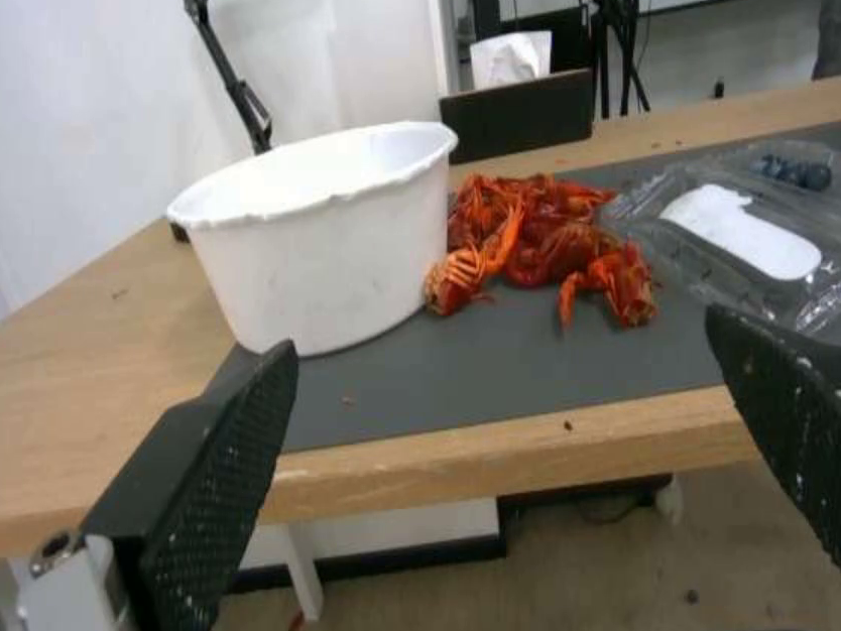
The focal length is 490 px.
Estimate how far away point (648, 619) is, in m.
1.003
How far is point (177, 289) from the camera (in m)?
0.525
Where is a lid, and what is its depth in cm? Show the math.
Position in the image: (745, 232)
Opposite edges: (681, 194), (817, 267)
Size in pixels = √((817 - 681)² + (267 - 194)²) = 154 px
True size ≈ 11.6 cm
Distance from the camera = focal length · true size / size in pixels = 490 · 11.6 / 154 = 36.9 cm
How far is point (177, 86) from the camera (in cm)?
87.4
